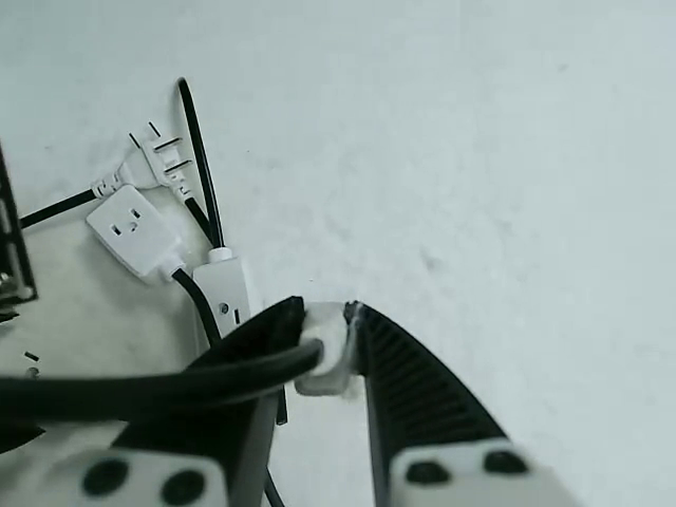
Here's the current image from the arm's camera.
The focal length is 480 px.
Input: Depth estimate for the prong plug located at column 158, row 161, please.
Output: 261 millimeters
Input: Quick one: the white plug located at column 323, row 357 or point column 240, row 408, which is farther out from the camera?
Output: the white plug located at column 323, row 357
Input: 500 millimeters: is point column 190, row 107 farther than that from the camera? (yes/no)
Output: no
